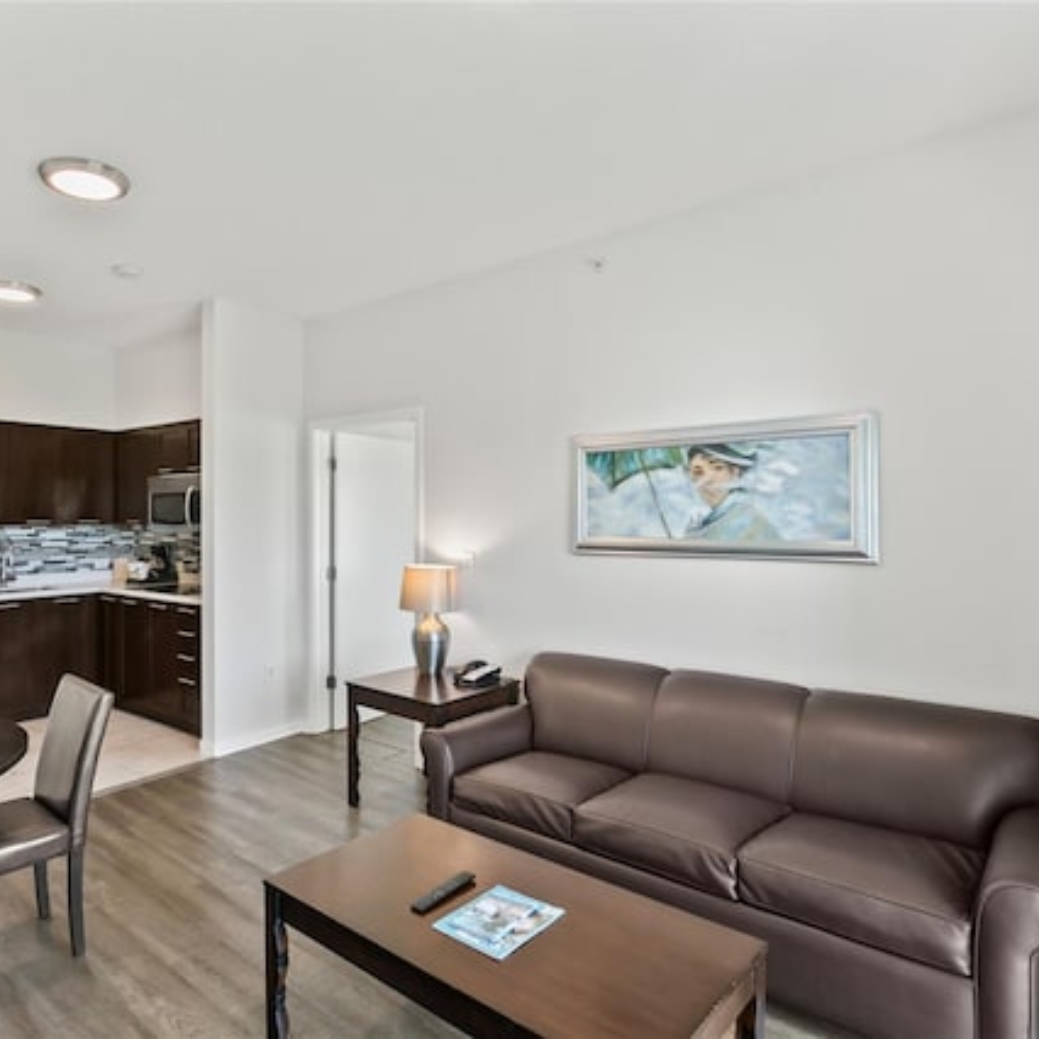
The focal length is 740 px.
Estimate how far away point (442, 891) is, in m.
1.96
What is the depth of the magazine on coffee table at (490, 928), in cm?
184.3
